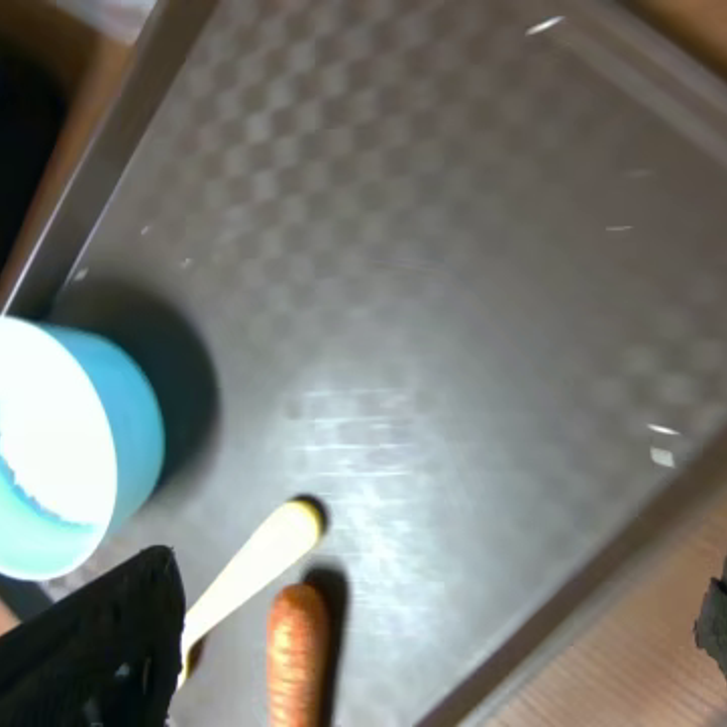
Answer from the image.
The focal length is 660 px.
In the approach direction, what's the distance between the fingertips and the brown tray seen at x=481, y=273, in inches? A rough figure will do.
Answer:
7 inches
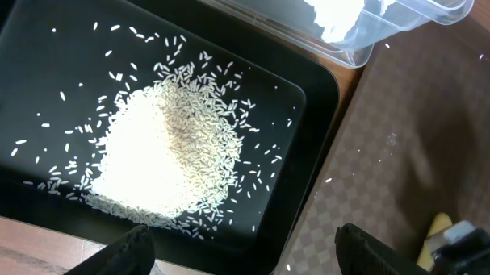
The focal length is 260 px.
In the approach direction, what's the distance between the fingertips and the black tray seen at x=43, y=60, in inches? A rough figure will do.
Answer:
5 inches
